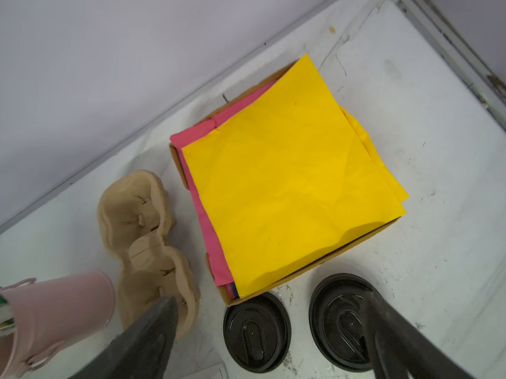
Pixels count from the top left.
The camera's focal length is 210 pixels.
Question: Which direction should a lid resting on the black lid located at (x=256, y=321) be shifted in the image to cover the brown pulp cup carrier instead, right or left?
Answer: left

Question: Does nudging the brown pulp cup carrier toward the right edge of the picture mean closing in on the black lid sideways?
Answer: yes

